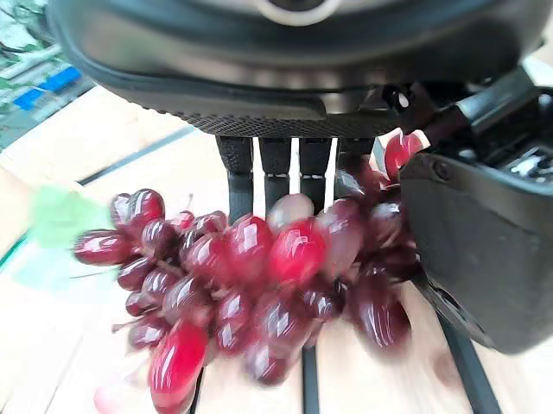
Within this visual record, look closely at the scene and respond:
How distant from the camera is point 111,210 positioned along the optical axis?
0.123 meters

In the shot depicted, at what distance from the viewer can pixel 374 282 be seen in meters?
0.110

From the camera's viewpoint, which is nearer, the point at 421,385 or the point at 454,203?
the point at 454,203

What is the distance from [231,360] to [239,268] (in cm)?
7.7

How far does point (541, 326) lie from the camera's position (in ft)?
0.230

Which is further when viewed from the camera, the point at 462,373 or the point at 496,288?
the point at 462,373

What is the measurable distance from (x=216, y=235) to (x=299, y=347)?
0.050m

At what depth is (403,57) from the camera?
1.96 inches

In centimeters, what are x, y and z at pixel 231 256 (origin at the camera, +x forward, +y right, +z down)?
(9.5, -2.1, 1.5)

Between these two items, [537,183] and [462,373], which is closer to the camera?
[537,183]

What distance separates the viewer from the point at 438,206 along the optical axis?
6.8 cm

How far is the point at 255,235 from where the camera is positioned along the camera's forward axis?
0.310 ft

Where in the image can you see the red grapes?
(251,294)

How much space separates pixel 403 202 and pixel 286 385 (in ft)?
0.346

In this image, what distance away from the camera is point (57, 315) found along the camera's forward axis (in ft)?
0.775

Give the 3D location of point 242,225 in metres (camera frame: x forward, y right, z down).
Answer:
(0.098, -0.017, 0.003)

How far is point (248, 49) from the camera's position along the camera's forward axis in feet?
0.163

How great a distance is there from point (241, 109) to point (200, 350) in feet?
0.274
